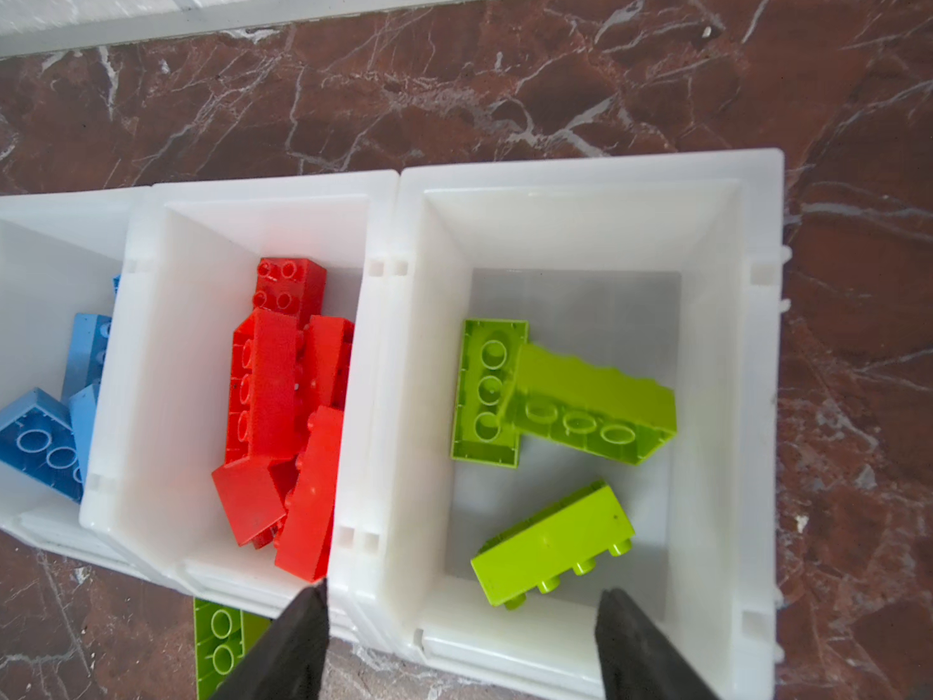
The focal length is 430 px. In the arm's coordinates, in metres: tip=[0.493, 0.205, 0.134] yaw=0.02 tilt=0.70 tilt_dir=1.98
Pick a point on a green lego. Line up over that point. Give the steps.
Green lego: at (555, 543)
Spot straight below the gripper: (514, 531)
Offset right in the image ≈ 0.015 m
Offset up in the image ≈ -0.003 m
Image right, in the arm's axes = (cos(yaw), sin(yaw)) = (cos(0.02), sin(0.02)) = (1.000, 0.020)
Image up, in the arm's axes = (-sin(yaw), cos(yaw)) = (-0.020, 1.000)
Move = offset right × image right + offset up × image up = 0.015 × (1.000, 0.020) + (-0.003) × (-0.020, 1.000) = (0.015, -0.003) m
Target = tip + move = (0.493, 0.205) + (0.015, -0.003) = (0.508, 0.202) m
Length of the move = √(0.015² + (-0.003)²) = 0.015 m
Already lined up (within 0.02 m)? 0.015 < 0.02, so yes
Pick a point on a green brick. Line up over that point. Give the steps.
Green brick: at (601, 411)
Spot straight below the gripper: (514, 531)
Offset right in the image ≈ 0.035 m
Offset up in the image ≈ 0.044 m
Image right, in the arm's axes = (cos(yaw), sin(yaw)) = (cos(0.02), sin(0.02)) = (1.000, 0.020)
Image up, in the arm's axes = (-sin(yaw), cos(yaw)) = (-0.020, 1.000)
Move = offset right × image right + offset up × image up = 0.035 × (1.000, 0.020) + 0.044 × (-0.020, 1.000) = (0.034, 0.045) m
Target = tip + move = (0.493, 0.205) + (0.034, 0.045) = (0.527, 0.250) m
Length of the move = √(0.034² + 0.045²) = 0.056 m
Already lined up (within 0.02 m)? 0.056 ≥ 0.02, so no
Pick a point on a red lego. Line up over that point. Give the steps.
Red lego: at (305, 538)
Spot straight below the gripper: (514, 531)
Offset right in the image ≈ -0.080 m
Offset up in the image ≈ -0.001 m
Image right, in the arm's axes = (cos(yaw), sin(yaw)) = (cos(0.02), sin(0.02)) = (1.000, 0.020)
Image up, in the arm's axes = (-sin(yaw), cos(yaw)) = (-0.020, 1.000)
Move = offset right × image right + offset up × image up = -0.080 × (1.000, 0.020) + (-0.001) × (-0.020, 1.000) = (-0.080, -0.003) m
Target = tip + move = (0.493, 0.205) + (-0.080, -0.003) = (0.413, 0.202) m
Length of the move = √((-0.080)² + (-0.003)²) = 0.080 m
Already lined up (within 0.02 m)? 0.080 ≥ 0.02, so no
